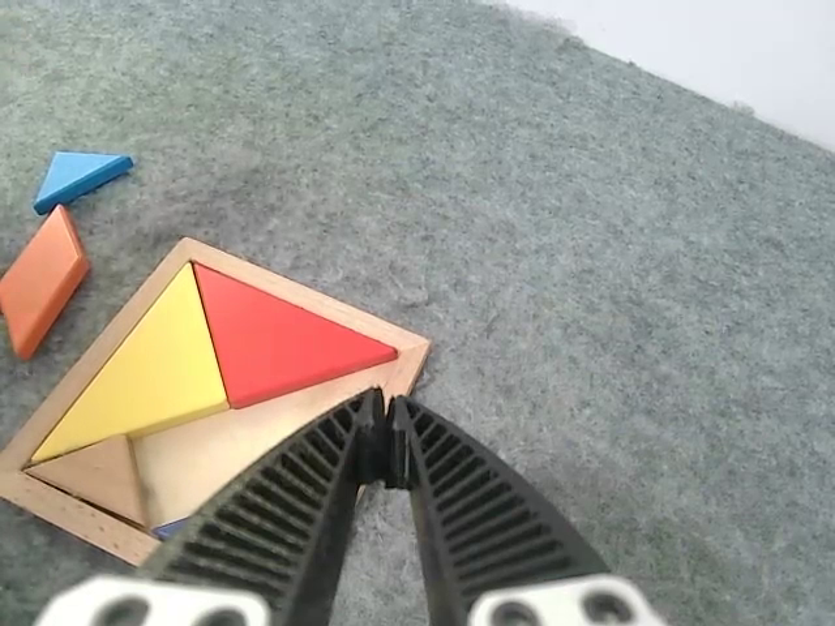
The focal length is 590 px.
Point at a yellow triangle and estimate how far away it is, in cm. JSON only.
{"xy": [161, 381], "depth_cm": 22.8}
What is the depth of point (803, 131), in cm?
35.5
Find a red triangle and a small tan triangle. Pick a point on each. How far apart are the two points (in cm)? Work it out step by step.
Red triangle: pixel (277, 348), depth ≈ 24.0 cm
Small tan triangle: pixel (97, 472), depth ≈ 21.0 cm
Gap across the image ≈ 7.0 cm
Depth gap = 24.0 − 21.0 = 3.0 cm
Total distance = √(gap across the image² + depth gap²) = √(7.0² + 3.0²) = 7.6 cm
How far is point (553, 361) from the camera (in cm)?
26.2
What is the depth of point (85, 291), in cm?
25.3
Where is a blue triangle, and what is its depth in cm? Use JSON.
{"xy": [76, 172], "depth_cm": 27.3}
